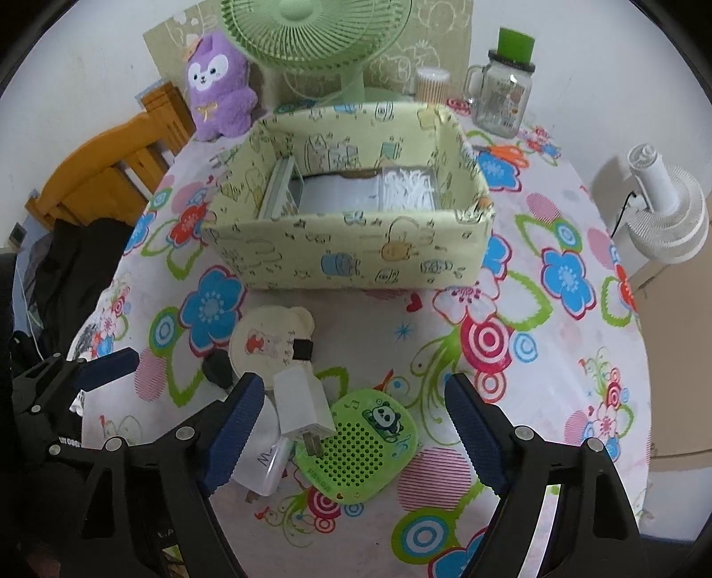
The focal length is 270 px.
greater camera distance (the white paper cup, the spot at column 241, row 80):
Can't see any white paper cup
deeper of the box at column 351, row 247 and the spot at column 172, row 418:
spot at column 172, row 418
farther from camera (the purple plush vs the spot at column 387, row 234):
purple plush
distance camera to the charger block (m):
0.160
